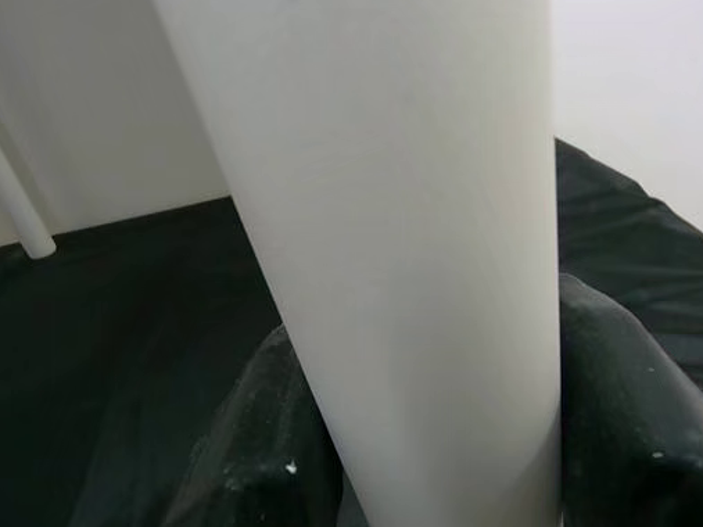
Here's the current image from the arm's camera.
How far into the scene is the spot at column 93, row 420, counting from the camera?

Roughly 11.2 inches from the viewpoint.

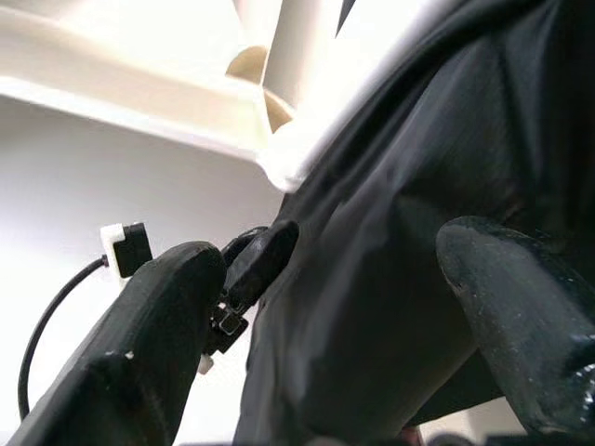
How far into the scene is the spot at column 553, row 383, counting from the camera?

Roughly 2.4 inches from the viewpoint.

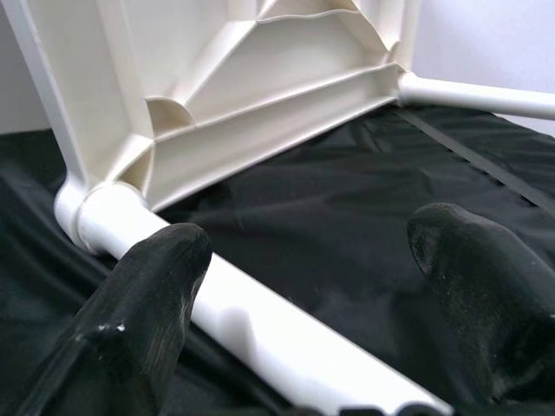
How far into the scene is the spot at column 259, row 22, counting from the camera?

Roughly 12.0 inches from the viewpoint.

